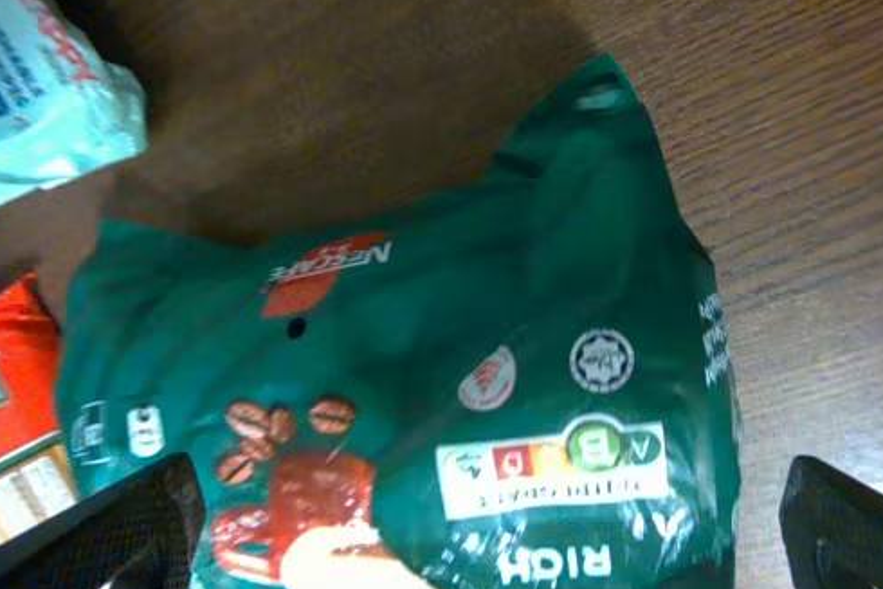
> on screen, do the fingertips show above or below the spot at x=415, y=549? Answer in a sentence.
The fingertips appear above the spot at x=415, y=549 in the picture.
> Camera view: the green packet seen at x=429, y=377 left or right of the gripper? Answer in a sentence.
Measured against the claw, the green packet lies left.
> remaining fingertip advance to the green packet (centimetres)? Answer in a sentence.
The green packet lies ahead of the gripper tips, along the gripper axis, by 4.0 cm.
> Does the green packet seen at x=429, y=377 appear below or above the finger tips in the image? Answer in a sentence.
In the image, the green packet seen at x=429, y=377 is above the finger tips.
